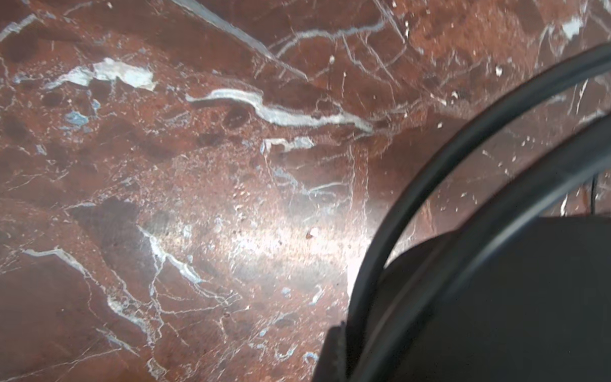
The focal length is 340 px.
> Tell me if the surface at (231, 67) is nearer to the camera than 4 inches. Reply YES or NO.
NO.
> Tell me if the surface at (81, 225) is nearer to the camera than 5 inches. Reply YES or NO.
NO.
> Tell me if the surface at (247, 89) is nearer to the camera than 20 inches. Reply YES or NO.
YES.
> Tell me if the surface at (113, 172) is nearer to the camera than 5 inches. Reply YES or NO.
NO.
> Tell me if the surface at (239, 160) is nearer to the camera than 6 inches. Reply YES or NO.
NO.
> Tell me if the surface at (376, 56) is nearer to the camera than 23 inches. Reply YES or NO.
YES.
